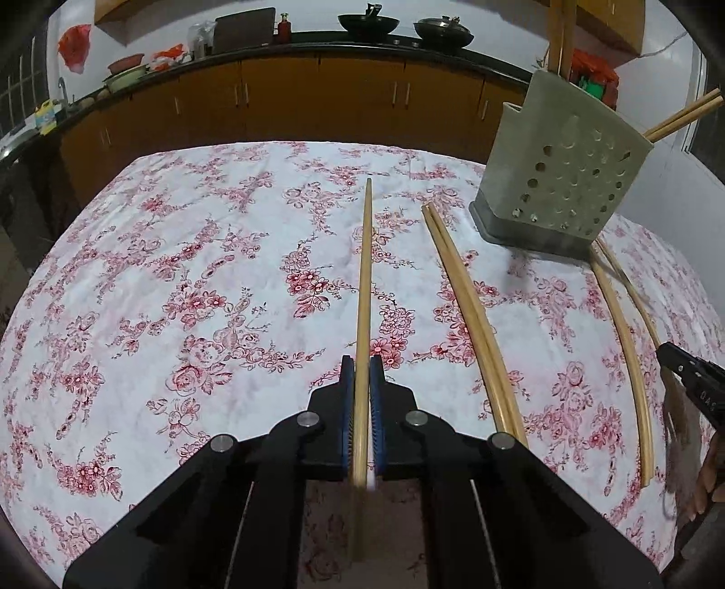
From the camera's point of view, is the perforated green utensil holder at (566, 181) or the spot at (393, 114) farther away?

The farther one is the spot at (393, 114).

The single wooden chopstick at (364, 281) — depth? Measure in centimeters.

16.0 cm.

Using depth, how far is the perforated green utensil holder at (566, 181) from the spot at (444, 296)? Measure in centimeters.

13.3 cm or so.

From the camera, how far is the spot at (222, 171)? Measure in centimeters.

About 24.6 cm.

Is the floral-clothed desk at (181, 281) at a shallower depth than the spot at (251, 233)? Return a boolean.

true

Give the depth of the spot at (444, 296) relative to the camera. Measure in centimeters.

Depth: 16.4 cm.

